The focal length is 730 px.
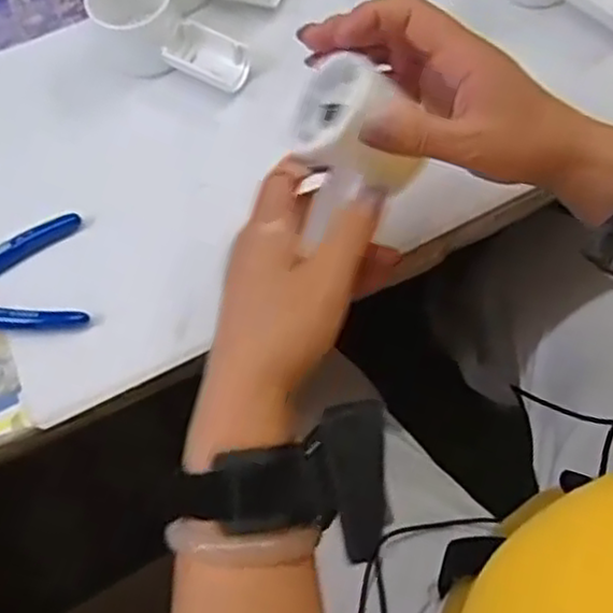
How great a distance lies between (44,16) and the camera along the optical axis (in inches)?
22.29

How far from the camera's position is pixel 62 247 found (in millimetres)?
483

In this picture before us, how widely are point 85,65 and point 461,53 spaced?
0.313 m

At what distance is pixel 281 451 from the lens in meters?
0.324

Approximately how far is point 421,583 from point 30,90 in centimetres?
45.3

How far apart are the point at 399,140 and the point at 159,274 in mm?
202

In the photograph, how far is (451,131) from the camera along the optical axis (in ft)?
1.128

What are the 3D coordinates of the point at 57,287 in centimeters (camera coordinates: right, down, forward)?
(-15.9, -1.2, 47.2)

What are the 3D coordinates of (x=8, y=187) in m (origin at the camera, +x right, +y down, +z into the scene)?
(-0.205, -0.083, 0.509)

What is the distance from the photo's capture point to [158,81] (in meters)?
0.523

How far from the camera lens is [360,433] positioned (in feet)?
1.115

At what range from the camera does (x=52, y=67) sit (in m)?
0.543

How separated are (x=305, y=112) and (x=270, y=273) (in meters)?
0.102

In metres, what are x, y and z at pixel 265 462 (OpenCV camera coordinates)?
(-0.018, 0.068, 0.319)

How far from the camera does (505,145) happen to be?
1.141ft

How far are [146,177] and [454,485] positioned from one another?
34.9 centimetres

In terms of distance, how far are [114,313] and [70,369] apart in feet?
0.143

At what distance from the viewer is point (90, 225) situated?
19.33 inches
